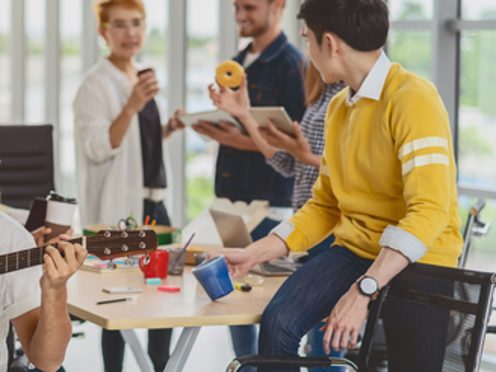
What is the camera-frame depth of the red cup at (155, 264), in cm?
444.0
